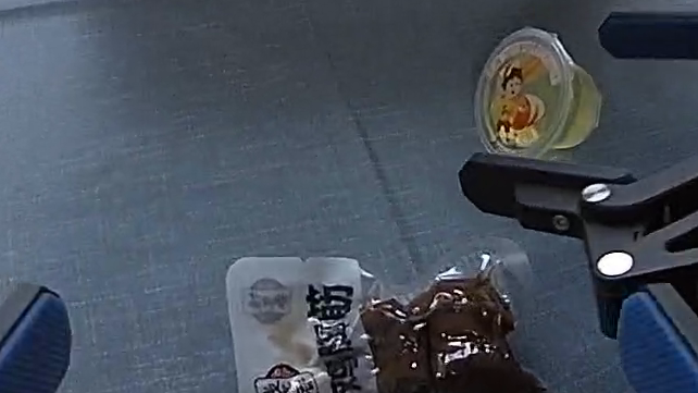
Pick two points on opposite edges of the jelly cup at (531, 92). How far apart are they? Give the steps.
Actual span ≈ 4.6 cm
Endpoints: (477, 85), (602, 101)
Span in the image = √((602 − 477)² + (101 − 85)²) = 126 px
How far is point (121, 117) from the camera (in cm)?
22.4
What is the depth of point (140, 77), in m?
0.237
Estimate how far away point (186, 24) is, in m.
0.258
